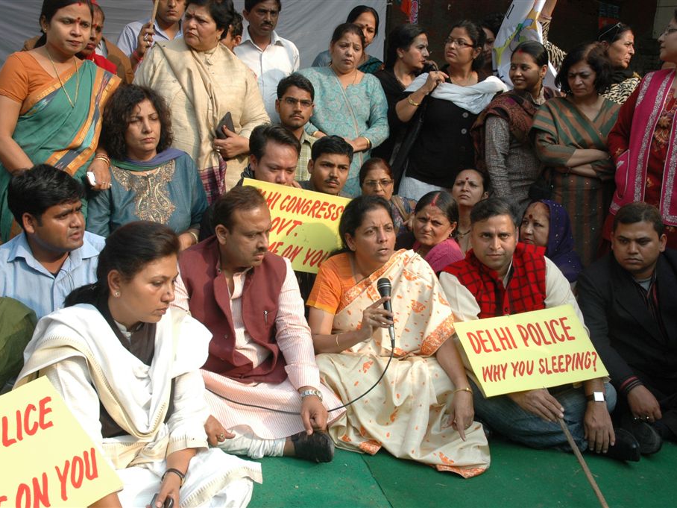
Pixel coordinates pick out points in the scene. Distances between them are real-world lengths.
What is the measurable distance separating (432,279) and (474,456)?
0.99 metres

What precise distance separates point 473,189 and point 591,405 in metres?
1.82

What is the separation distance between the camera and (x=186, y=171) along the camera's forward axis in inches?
184

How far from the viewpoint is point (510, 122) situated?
5457 mm

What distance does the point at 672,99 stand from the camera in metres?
4.88

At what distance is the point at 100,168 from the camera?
4.39 metres

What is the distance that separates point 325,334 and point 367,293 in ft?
1.05

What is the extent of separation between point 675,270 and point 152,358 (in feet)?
9.91

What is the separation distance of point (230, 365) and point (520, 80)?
3.18 meters

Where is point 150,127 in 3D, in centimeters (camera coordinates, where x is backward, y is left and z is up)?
(-447, 111, 74)

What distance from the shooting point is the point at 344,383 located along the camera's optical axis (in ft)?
13.0

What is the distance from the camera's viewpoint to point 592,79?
5.27 metres

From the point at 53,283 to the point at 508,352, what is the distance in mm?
2276

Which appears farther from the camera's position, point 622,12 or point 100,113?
point 622,12

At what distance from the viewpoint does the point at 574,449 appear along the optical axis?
355cm

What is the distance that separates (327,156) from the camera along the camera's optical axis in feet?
16.2

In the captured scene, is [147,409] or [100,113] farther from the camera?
[100,113]

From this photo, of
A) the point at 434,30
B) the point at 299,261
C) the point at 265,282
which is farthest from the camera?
the point at 434,30

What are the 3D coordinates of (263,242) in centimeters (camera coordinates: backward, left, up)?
(-380, 37, 6)

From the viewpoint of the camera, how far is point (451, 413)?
3.94 metres

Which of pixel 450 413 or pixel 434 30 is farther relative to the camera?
pixel 434 30

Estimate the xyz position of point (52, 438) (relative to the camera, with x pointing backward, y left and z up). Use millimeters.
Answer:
(-2639, 993, -642)

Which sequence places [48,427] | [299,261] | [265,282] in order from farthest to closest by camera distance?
[299,261]
[265,282]
[48,427]
